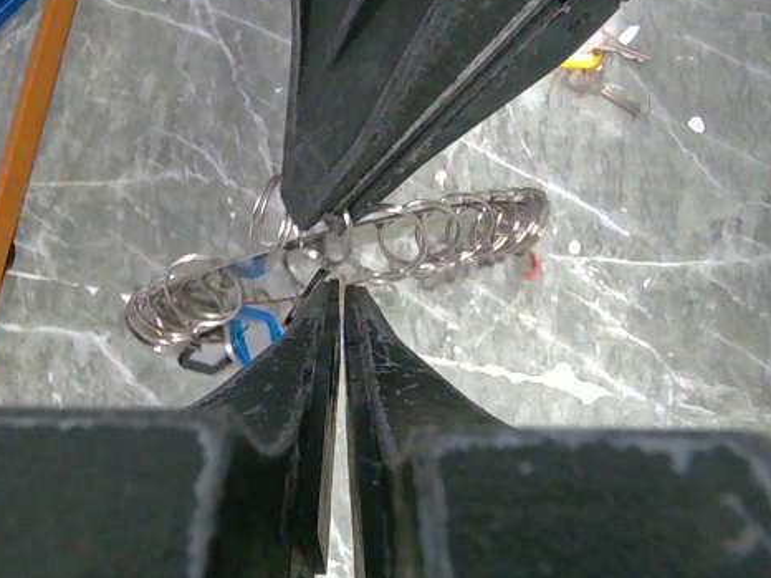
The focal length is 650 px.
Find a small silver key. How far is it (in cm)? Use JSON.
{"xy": [583, 85], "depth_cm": 41.6}
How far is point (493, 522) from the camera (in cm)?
3.7
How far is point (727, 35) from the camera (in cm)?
40.3
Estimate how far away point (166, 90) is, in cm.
47.8
